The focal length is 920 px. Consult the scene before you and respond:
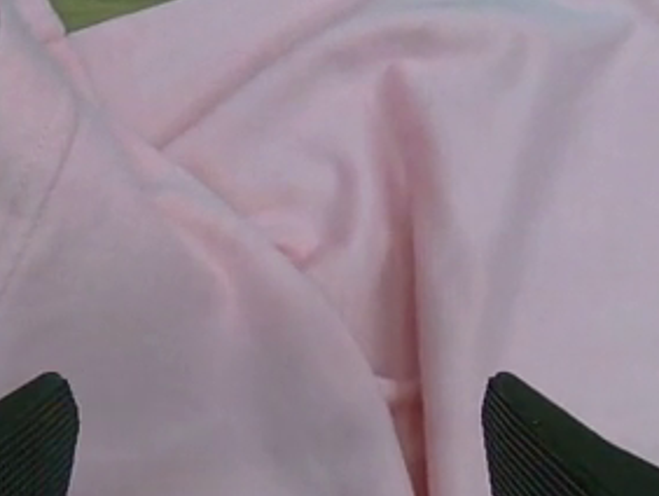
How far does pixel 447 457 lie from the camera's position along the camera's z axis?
247 millimetres

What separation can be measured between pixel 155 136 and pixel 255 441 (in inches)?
3.41

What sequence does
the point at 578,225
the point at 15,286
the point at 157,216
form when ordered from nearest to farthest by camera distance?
the point at 15,286 → the point at 157,216 → the point at 578,225

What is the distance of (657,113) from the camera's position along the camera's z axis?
0.985 feet

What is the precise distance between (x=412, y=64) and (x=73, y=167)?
0.110m

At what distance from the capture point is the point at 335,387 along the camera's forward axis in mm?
255

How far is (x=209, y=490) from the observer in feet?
0.794

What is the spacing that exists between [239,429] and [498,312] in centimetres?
8.4

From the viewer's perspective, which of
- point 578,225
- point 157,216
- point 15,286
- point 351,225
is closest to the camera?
point 15,286

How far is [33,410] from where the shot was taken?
0.425 ft

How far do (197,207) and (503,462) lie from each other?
131mm

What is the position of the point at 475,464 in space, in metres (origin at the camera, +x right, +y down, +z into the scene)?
(0.040, 0.060, 0.250)

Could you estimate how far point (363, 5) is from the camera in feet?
0.884

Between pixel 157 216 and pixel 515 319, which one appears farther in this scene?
pixel 515 319

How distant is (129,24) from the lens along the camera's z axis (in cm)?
24.8

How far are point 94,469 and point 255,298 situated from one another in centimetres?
6.2

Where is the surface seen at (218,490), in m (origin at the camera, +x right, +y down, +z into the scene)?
(-0.030, 0.065, 0.243)

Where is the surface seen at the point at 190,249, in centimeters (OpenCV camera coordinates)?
(-3.7, 0.0, 24.5)

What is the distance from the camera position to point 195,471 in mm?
241

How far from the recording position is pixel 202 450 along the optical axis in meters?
0.243

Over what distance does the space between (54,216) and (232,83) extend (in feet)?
0.222

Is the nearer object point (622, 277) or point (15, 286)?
point (15, 286)

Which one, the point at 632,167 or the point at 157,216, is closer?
the point at 157,216
